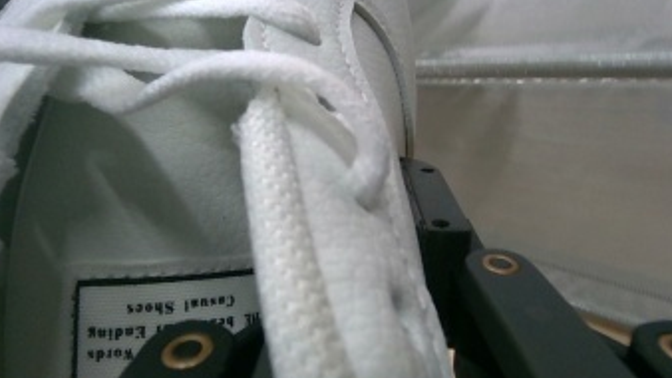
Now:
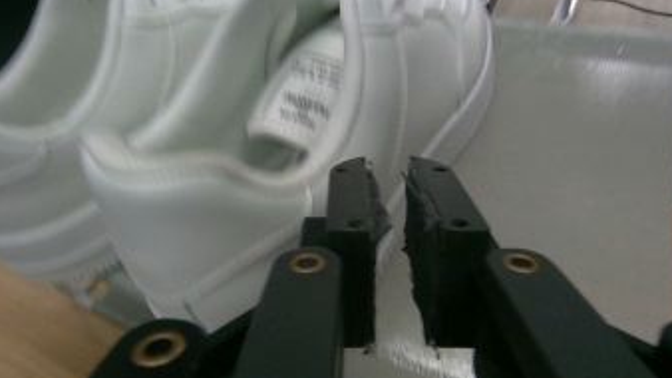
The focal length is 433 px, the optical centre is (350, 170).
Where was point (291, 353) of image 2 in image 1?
on the gripper
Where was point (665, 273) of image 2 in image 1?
out of view
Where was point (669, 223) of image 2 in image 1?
out of view
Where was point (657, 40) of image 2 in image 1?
out of view
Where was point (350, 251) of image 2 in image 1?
on the gripper
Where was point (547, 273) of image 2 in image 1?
on the gripper
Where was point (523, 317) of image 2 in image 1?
on the gripper
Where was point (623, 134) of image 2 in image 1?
out of view
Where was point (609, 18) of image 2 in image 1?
out of view
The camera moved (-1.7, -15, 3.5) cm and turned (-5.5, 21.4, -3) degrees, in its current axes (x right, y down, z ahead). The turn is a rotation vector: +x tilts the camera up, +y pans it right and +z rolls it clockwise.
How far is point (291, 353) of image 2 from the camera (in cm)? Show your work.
Match in image 1: it moves with the camera, so can't triangulate
Depth ≈ 5.2 cm
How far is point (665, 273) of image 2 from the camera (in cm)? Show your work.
Match in image 1: out of view, so can't triangulate
Depth ≈ 17.8 cm
